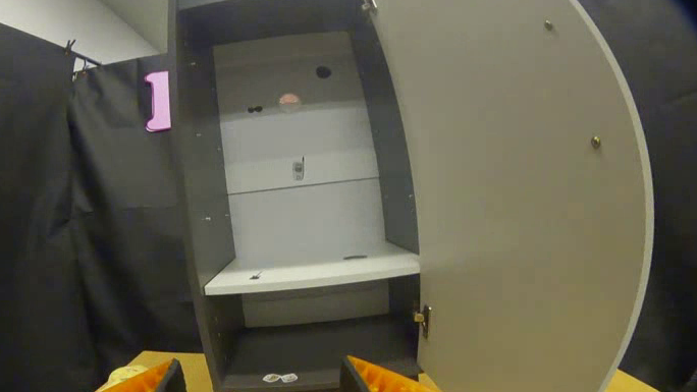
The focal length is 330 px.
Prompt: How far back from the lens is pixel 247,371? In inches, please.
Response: 7.6 inches

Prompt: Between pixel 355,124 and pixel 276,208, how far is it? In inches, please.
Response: 4.5 inches

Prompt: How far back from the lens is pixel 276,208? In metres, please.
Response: 0.292 metres

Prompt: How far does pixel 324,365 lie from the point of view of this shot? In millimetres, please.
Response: 206 millimetres

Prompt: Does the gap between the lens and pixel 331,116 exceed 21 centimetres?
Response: yes

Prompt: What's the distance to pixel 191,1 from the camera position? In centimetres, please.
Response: 19.5 centimetres

